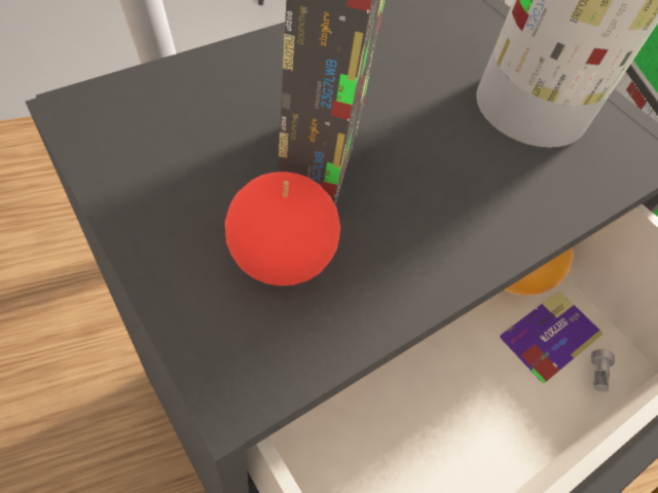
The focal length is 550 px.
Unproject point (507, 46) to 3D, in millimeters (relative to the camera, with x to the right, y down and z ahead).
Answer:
(121, -136, 377)

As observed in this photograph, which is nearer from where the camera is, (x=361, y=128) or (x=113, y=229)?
(x=113, y=229)

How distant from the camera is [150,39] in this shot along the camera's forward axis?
1.881 ft

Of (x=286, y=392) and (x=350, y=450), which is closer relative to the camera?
(x=286, y=392)

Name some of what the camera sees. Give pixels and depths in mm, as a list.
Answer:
- card (550, 336): 501 mm
- bolt (601, 368): 473 mm

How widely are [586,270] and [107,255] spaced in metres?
0.418

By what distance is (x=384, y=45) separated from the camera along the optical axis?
45.5 cm

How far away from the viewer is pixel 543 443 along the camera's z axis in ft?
1.464

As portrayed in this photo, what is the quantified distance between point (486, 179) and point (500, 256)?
6.4 centimetres

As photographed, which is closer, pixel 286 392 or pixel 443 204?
pixel 286 392

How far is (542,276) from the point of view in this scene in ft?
1.551

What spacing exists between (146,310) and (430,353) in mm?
265

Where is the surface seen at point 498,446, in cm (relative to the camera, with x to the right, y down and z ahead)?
(13.4, 15.9, 44.1)

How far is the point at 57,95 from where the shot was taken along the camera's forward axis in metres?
0.384

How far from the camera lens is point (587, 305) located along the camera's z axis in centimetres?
52.5

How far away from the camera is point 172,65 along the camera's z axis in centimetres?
41.4

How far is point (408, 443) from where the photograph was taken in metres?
0.435

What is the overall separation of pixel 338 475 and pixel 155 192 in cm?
24.6
